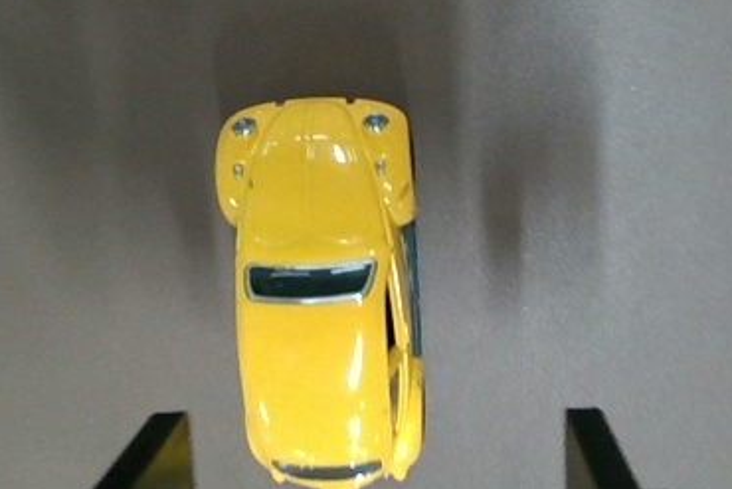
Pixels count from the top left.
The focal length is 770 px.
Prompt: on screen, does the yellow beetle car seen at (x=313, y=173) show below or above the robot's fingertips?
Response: above

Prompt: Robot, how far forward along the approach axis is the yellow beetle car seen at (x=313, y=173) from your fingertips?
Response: 0.006 meters

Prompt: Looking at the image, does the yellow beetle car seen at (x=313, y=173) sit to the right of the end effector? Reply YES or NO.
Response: NO

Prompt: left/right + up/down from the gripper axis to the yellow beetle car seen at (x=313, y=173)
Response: left: 0.014 meters and up: 0.055 meters

